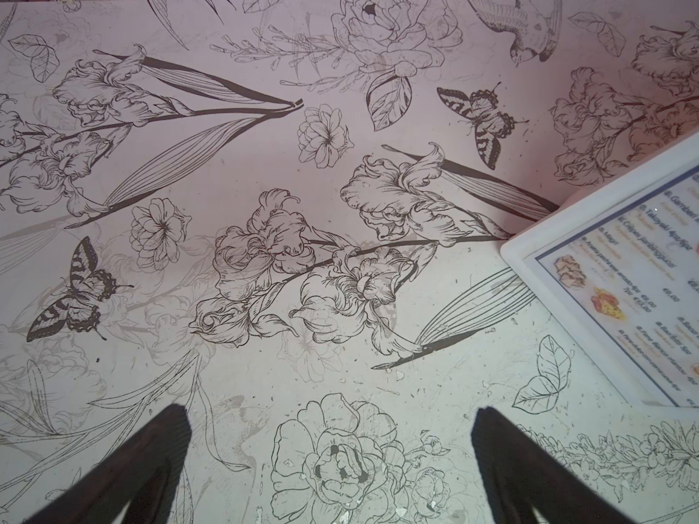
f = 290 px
Query: The spot at pixel (612, 374) or the spot at pixel (633, 306): which one is farther away from the camera?
Result: spot at pixel (612, 374)
Query: Depth of the spot at pixel (582, 317) from the viewer, in cm? Number only.
Result: 25.2
Query: i need the depth for the spot at pixel (656, 390)
In cm, please. Number only.
Result: 23.5
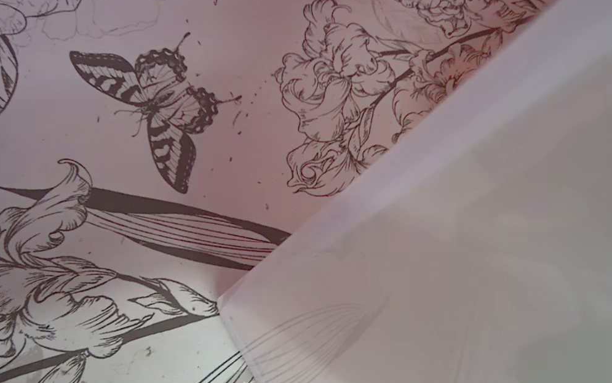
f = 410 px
Query: The spot at pixel (395, 84) or the spot at pixel (83, 23): which one is farther away from the camera?
Result: spot at pixel (395, 84)
Query: Depth of the spot at pixel (37, 326) from the viewer, in cm? Number only.
Result: 20.0
Query: i need the depth for the spot at pixel (375, 140)
In cm, please. Number only.
Result: 27.6
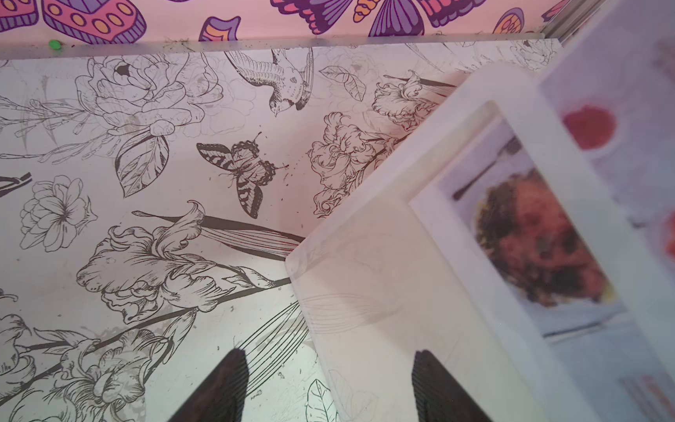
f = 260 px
Query: The spot at pixel (296, 41) or the spot at pixel (116, 82): which one is farther away from the camera?
Result: spot at pixel (296, 41)
Query: Depth of the spot at pixel (276, 138) from the viewer, in cm? Number only.
Result: 30.0
Query: i need the depth for the spot at pixel (437, 49)
In cm, please. Number only.
Result: 41.4
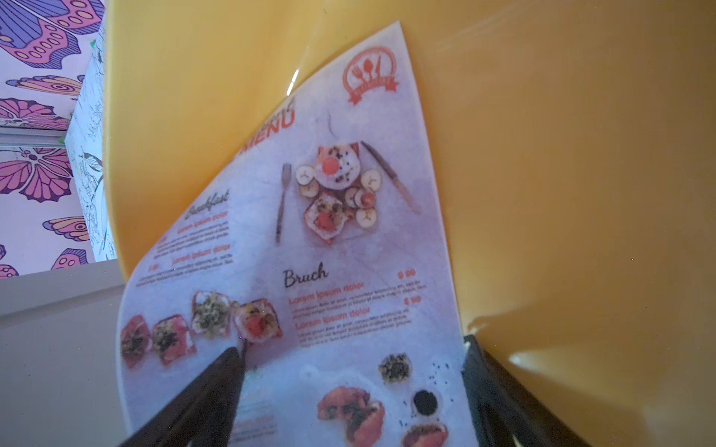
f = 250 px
Query: The spot at pixel (365, 64) or the spot at pixel (84, 65): which one is farther away from the camera?
Result: spot at pixel (84, 65)
Query: Depth of the spot at pixel (263, 327) from the viewer, in cm? Number only.
Result: 9.7
Query: i need the depth for the spot at pixel (445, 266)
In cm, please. Number only.
Result: 9.5
